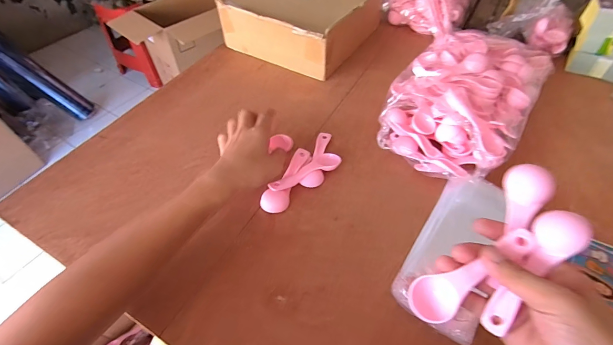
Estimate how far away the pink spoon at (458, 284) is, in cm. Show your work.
Edges: (409, 307), (533, 246)
Actual size across the view ≈ 11.6 cm
Size in the image = √((533 - 409)² + (307 - 246)²) = 138 px
Focal length ≈ 310 px
Depth = focal length · actual size / size in the image = 310 · 11.6 / 138 = 26.1 cm
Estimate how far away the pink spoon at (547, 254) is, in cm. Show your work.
Edges: (581, 215), (481, 323)
Actual size across the view ≈ 12.0 cm
Size in the image = √((581 - 481)² + (323 - 215)²) = 147 px
Depth = focal length · actual size / size in the image = 310 · 12.0 / 147 = 25.3 cm
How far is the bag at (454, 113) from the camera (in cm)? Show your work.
Edges: (492, 34), (426, 174)
Actual size across the view ≈ 25.1 cm
Size in the image = √((492 - 426)² + (174 - 34)²) = 155 px
Depth = focal length · actual size / size in the image = 310 · 25.1 / 155 = 50.2 cm
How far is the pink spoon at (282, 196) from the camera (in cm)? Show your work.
Edges: (310, 152), (264, 211)
Actual size across the view ≈ 10.6 cm
Size in the image = √((310 - 264)² + (211 - 152)²) = 75 px
Depth = focal length · actual size / size in the image = 310 · 10.6 / 75 = 43.8 cm
